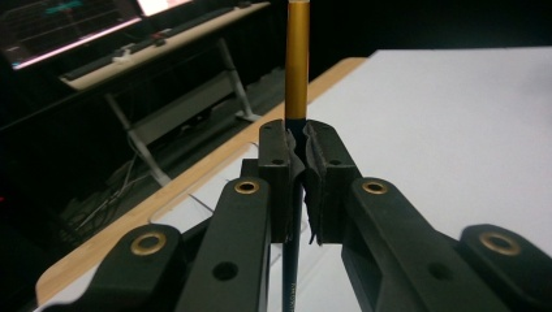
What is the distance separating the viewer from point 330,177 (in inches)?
3.22

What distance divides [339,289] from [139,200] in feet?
5.527

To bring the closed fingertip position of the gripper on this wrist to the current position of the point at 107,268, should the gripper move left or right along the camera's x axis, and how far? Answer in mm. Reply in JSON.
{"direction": "left", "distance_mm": 37}

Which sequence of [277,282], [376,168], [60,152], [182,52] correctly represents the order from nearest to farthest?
[277,282] < [376,168] < [182,52] < [60,152]

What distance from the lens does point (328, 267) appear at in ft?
0.902

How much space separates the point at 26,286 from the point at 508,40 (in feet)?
6.585

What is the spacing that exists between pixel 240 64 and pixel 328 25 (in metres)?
1.097

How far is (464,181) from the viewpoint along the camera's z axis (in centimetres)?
31.1

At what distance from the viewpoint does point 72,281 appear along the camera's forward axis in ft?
1.270

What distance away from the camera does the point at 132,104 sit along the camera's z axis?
1762mm

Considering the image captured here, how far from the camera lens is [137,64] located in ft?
3.454

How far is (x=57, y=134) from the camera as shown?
1.707m

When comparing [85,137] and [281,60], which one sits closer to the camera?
[85,137]

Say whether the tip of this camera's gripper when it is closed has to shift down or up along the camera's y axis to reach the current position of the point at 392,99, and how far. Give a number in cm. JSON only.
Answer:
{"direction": "up", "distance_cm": 9.5}

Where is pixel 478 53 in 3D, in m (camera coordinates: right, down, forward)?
(0.394, -0.200, 0.546)

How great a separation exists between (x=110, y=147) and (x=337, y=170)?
7.121 feet

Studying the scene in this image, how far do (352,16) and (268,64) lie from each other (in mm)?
1329

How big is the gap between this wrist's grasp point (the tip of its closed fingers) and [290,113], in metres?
0.013

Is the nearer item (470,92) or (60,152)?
(470,92)

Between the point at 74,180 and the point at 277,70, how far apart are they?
6.213 ft

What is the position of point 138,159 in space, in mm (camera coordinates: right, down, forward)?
(-999, 22, 2048)

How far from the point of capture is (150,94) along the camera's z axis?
1830mm

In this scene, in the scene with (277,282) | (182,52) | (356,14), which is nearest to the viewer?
(277,282)

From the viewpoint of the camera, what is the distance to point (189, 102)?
1844 mm

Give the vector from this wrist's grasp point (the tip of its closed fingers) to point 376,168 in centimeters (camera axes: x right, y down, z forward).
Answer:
(12.6, 2.0, 25.9)

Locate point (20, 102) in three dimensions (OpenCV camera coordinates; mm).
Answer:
(-1448, -307, 1587)

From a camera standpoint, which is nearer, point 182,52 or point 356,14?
point 182,52
